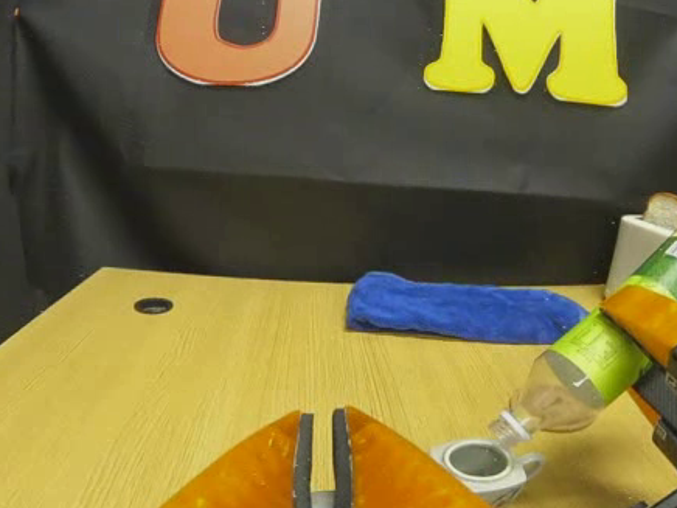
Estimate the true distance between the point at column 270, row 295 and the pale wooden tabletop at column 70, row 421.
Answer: 397 millimetres
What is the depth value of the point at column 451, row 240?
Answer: 764 millimetres
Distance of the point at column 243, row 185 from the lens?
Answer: 756 millimetres
